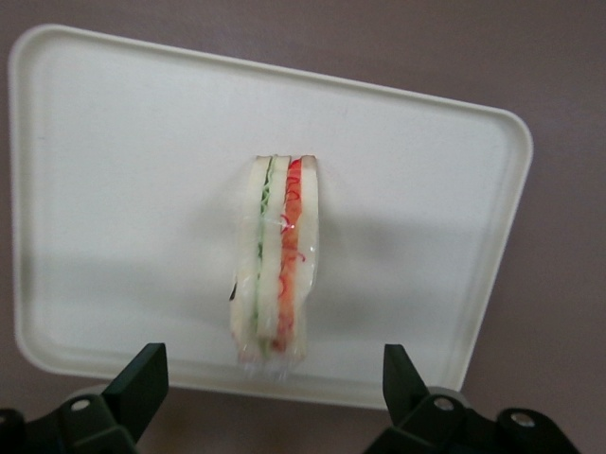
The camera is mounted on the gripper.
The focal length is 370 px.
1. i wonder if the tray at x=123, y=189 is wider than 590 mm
No.
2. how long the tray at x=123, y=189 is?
Approx. 392 mm.
